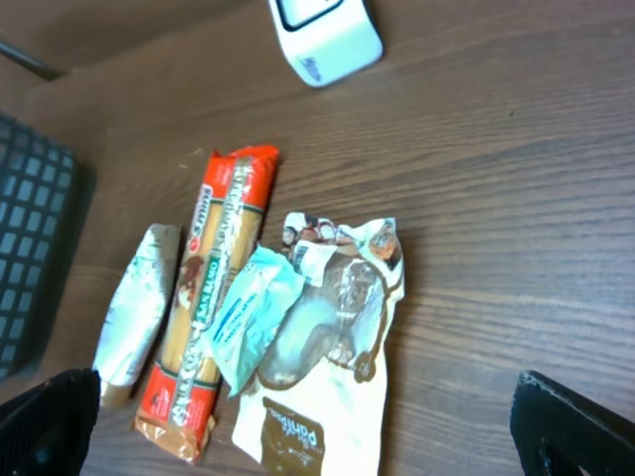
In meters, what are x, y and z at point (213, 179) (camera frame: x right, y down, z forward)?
(-0.111, -0.063, 0.452)

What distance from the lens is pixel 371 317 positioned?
0.330 meters

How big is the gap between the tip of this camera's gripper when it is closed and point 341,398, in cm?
24.9

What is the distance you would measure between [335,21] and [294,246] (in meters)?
0.212

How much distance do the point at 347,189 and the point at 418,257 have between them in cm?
9.9

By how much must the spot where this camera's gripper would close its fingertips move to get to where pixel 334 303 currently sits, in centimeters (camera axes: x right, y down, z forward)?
(1.7, 1.9, 25.8)

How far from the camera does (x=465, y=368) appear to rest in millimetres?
317

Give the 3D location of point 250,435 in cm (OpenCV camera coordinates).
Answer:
(-6.1, 18.0, 38.9)

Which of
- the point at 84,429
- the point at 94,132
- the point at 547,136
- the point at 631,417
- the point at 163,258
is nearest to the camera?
the point at 84,429

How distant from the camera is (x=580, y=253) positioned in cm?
29.9

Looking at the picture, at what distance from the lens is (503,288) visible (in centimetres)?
31.8

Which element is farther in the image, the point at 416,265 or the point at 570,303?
the point at 416,265

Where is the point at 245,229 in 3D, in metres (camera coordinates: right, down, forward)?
(-0.074, -0.009, 0.434)

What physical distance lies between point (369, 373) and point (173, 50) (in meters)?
0.561

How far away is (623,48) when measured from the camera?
319 millimetres

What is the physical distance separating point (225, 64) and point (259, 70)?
0.069 meters

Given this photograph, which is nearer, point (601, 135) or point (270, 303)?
point (601, 135)

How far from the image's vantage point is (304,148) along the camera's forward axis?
0.451 metres

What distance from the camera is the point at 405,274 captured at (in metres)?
0.359

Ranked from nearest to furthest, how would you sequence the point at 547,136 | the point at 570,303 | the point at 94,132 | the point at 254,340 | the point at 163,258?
the point at 570,303 → the point at 547,136 → the point at 254,340 → the point at 163,258 → the point at 94,132

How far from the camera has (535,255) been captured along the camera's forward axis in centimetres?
31.3

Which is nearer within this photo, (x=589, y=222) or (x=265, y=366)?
(x=589, y=222)

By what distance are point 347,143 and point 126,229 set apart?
0.341m

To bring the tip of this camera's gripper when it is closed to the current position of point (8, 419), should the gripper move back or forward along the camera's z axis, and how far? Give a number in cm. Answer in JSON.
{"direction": "back", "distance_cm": 2.7}

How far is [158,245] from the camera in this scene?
45.7 centimetres

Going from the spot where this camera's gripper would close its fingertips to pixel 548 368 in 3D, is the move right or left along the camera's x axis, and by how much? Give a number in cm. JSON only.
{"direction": "right", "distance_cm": 15.8}

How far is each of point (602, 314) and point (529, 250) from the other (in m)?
0.060
